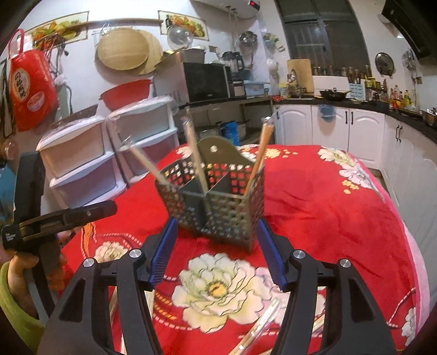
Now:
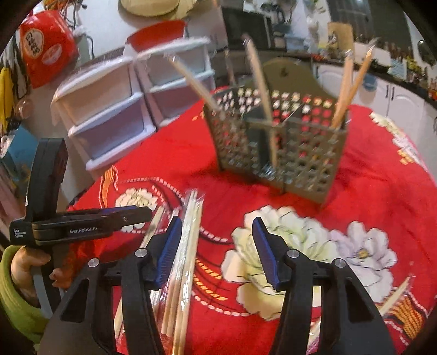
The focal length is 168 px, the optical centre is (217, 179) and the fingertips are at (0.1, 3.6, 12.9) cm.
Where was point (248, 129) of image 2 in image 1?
[185, 198]
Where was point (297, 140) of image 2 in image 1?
[218, 205]
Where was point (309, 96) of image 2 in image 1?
[234, 165]
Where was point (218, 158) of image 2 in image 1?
[171, 218]
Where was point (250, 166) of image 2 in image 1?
[193, 224]
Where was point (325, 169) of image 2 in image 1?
[243, 224]
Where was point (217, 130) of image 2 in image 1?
[166, 198]
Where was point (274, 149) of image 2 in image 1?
[208, 211]
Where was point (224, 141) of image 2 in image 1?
[172, 206]
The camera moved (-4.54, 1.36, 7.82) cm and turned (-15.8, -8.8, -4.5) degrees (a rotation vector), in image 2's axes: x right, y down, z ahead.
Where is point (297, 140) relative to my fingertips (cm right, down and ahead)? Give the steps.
In image 1: (218, 205)
Lens distortion: too large to triangulate
Depth ≈ 15.6 cm
Right of the camera ≈ 8.3 cm
Down from the camera ≈ -4.0 cm
From the fingertips = (right, down, depth) - fingertips = (8.3, -4.0, 15.6) - (0.1, 3.6, 12.9) = (8.2, -7.6, 2.7) cm
Between the fingers? no
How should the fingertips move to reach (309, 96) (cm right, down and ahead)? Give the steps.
In image 1: (234, 165)
Lens distortion: too large to triangulate
Depth ≈ 17.2 cm
Right of the camera ≈ 11.9 cm
Down from the camera ≈ -10.7 cm
From the fingertips = (right, down, depth) - fingertips = (11.9, -10.7, 17.2) - (0.1, 3.6, 12.9) = (11.8, -14.3, 4.3) cm
Between the fingers? no
